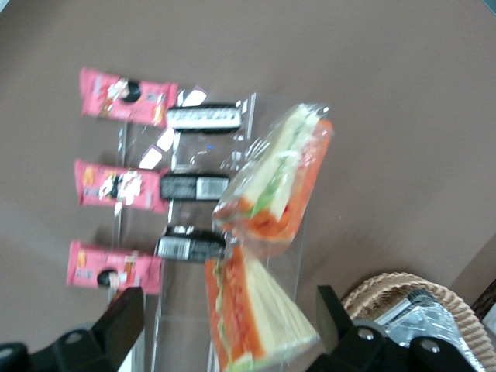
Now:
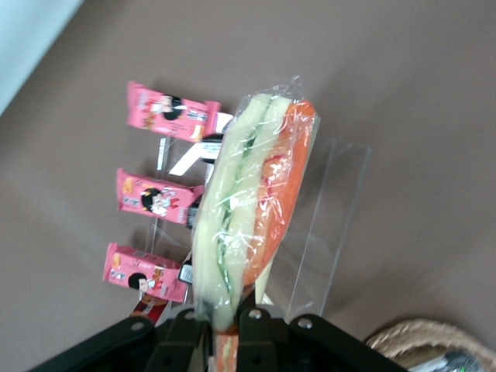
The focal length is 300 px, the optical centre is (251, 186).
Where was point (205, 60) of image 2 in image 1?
[156, 49]
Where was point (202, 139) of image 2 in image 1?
[167, 112]
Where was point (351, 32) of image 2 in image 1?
[290, 17]
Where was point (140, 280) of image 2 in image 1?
[111, 277]
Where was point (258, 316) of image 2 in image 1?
on the gripper
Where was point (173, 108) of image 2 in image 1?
[130, 93]
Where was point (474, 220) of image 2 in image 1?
[413, 175]
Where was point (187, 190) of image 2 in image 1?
[153, 173]
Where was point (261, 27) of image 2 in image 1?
[208, 15]
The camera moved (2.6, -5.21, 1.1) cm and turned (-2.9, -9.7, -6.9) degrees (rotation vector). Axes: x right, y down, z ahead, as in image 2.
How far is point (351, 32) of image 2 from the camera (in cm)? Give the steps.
Same point in image 1: (290, 17)
Lens distortion: small
Without the rotation = (290, 17) rotated by (2.9, 9.7, 6.9) degrees = (368, -2)
Parallax in y = -2 - 32 = -34 px
Pixels from centre = -2 - 186 = -188 px
Depth = (focal length * move down - pixels from centre * move ahead) / parallax = (300 * (-5.21) - (-188) * 1.1) / (-34) = (-1563 - (-206.8)) / (-34) = -1356.2 / (-34) = 39.9 cm
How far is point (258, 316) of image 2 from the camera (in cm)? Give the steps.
Same point in image 1: it moves with the camera, so can't triangulate
Estimated depth: about 10.7 cm
